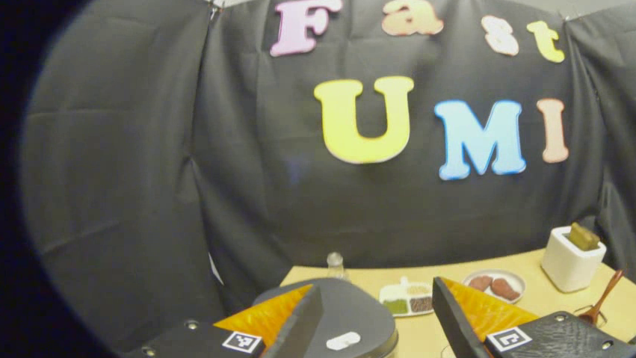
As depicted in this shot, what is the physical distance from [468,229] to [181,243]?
110.7 centimetres

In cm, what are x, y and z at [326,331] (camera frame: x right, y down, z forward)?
(-0.5, 29.3, 33.1)

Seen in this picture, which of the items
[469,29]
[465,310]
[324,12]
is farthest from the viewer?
[324,12]

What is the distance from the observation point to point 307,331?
0.111 metres

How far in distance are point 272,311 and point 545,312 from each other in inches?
29.49

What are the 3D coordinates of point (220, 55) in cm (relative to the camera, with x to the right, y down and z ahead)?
(-48.0, -60.9, 88.9)

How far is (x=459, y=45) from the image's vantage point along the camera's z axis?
26.51 inches

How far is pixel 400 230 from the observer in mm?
828

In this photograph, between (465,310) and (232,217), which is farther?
(232,217)

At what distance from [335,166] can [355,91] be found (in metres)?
0.320

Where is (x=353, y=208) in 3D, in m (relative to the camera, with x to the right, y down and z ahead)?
(0.130, 0.122, 0.866)

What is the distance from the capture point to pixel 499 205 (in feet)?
2.336

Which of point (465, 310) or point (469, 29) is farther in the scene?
point (469, 29)

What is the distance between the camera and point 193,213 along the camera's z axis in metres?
0.872

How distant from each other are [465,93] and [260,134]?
2.645 ft

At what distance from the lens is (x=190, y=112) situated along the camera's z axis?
0.902 m

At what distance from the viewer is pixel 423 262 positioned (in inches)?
32.19

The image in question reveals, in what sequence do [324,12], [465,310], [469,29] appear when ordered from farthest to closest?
[324,12] > [469,29] > [465,310]

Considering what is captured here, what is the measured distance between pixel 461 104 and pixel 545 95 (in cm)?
42.1

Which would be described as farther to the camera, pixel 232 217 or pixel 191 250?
pixel 232 217

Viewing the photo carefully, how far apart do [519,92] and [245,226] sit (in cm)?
127.3

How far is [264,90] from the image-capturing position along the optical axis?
2.938ft

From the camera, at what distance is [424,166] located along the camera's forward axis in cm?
77.9
